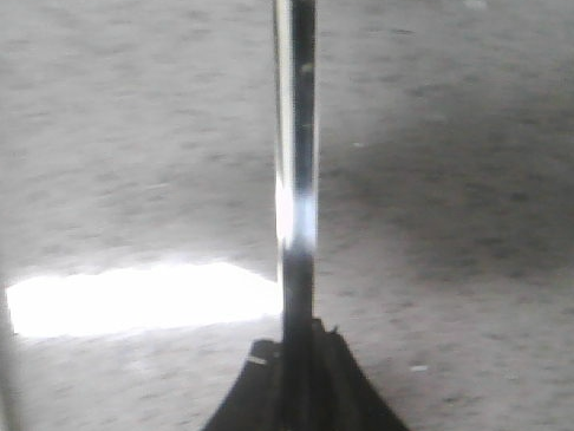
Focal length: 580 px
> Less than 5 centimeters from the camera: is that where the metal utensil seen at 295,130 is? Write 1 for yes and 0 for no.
0
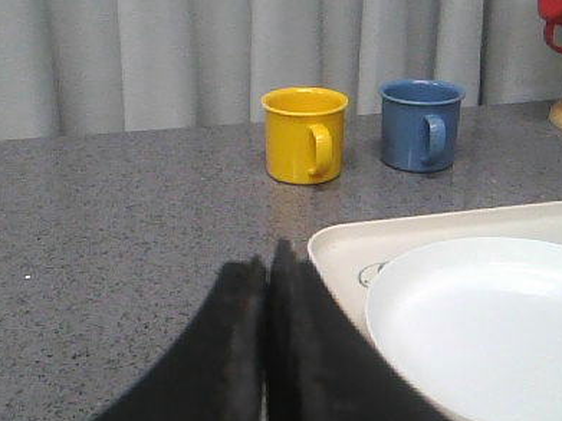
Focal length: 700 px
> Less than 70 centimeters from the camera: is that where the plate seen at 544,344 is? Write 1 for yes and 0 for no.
1
